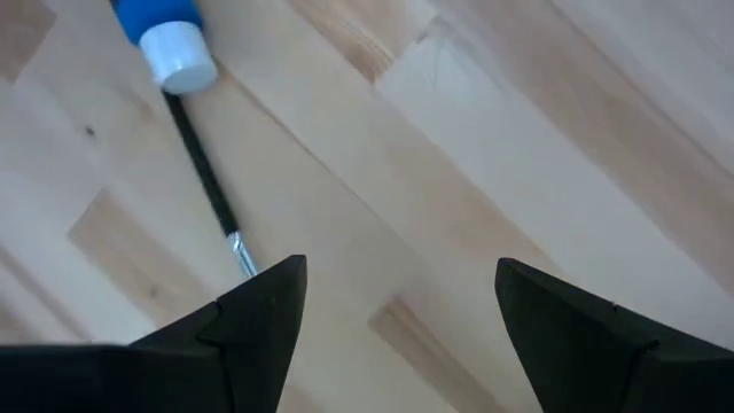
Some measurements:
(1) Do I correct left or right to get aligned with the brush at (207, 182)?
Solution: Left, that's it.
